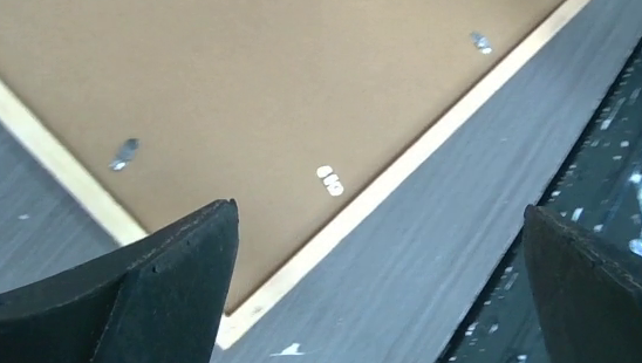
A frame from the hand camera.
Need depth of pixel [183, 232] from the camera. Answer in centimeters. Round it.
12 cm
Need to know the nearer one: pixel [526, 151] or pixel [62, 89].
pixel [62, 89]
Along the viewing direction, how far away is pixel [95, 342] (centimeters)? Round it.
8 cm
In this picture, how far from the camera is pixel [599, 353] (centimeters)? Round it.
9 cm
